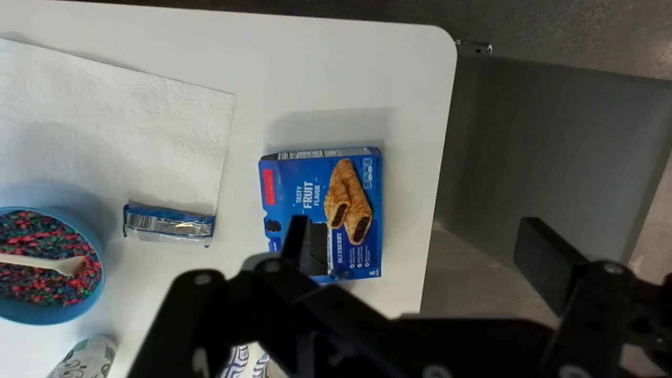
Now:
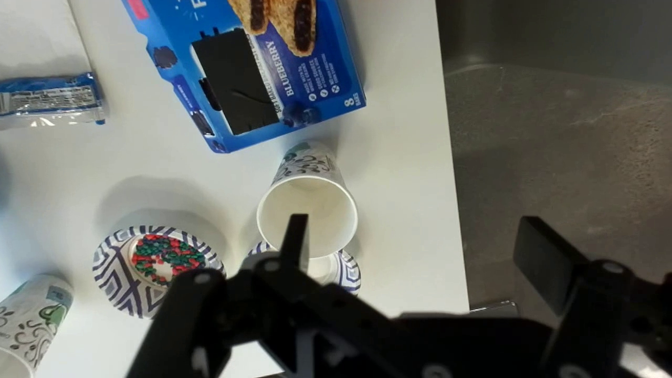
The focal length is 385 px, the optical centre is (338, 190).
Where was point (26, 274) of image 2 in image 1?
[85, 331]
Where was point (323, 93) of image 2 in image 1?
[359, 265]
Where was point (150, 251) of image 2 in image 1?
hidden
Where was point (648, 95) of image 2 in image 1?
hidden
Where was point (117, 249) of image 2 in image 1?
hidden
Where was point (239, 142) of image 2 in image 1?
hidden
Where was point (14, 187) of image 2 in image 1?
[117, 271]
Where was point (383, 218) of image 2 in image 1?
hidden
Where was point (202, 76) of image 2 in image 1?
hidden
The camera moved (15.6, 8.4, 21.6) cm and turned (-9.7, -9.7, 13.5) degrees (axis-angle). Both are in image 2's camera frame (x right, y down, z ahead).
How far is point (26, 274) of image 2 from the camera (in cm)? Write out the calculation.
Match in image 1: (85, 331)
Lens distortion: small
Without the rotation = (85, 331) rotated by (9.7, 9.7, -13.5) degrees = (206, 293)
Disparity in x = 206 - 26 = 180 px
Pixels from centre = 206 - 338 = -132 px
Depth = (focal length * move right - pixels from centre * move ahead) / disparity = (385 * 15.6 - (-132) * 21.6) / 180 = (6006 - (-2851.2)) / 180 = 8857.2 / 180 = 49.2 cm
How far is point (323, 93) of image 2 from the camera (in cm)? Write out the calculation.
Match in image 1: (359, 265)
Lens distortion: small
Without the rotation = (359, 265) rotated by (9.7, 9.7, -13.5) degrees = (434, 186)
Disparity in x = 434 - 323 = 111 px
Pixels from centre = 434 - 338 = 96 px
Depth = (focal length * move right - pixels from centre * move ahead) / disparity = (385 * 15.6 - 96 * 21.6) / 111 = (6006 - 2073.6) / 111 = 3932.4 / 111 = 35.4 cm
